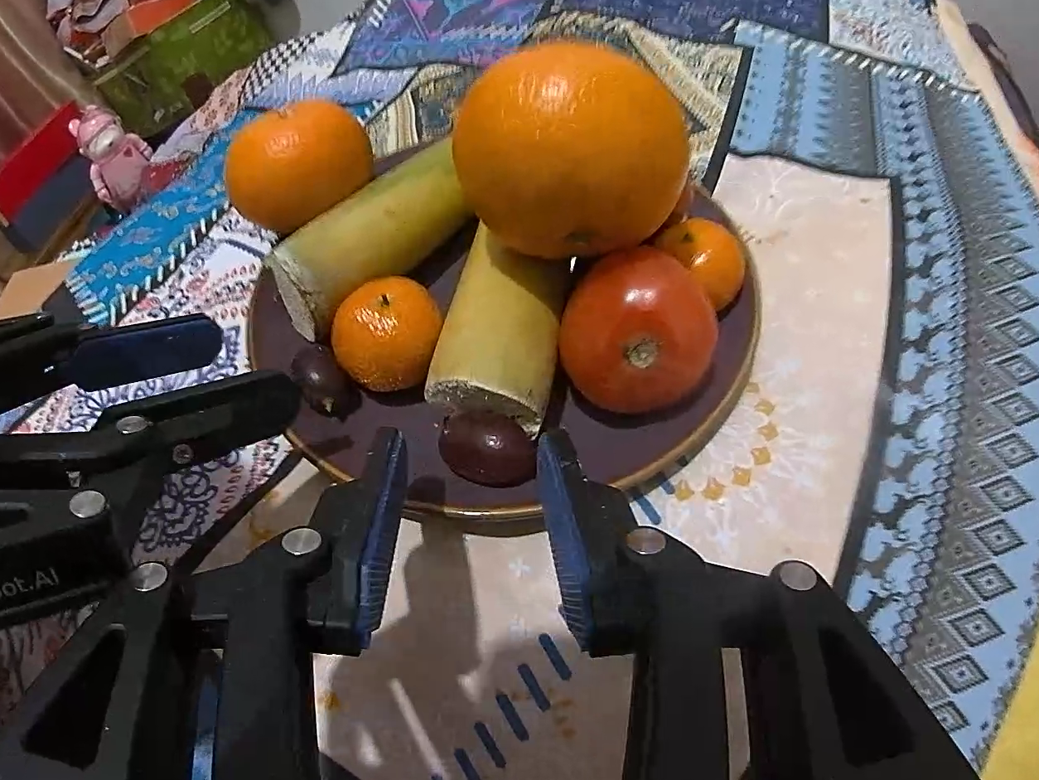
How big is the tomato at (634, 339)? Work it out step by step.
Physical span ≈ 4.7 cm
Edges: (589, 403), (686, 267)
Span in pixels = √((686 − 589)² + (403 − 267)²) = 167 px
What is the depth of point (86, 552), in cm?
6.0
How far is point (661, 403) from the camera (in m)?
0.137
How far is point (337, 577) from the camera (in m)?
0.073
